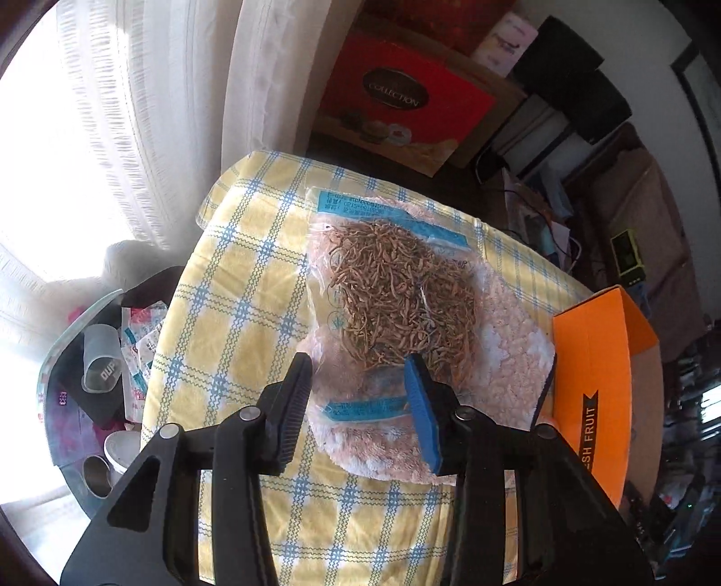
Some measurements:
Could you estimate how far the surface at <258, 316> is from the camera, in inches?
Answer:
6 inches
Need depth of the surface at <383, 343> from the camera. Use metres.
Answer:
0.14 metres
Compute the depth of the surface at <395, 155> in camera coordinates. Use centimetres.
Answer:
52 centimetres
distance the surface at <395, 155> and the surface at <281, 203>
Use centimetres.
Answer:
41 centimetres
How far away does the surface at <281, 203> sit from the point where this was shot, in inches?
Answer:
8 inches
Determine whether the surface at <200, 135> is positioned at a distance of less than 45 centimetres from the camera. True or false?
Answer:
true
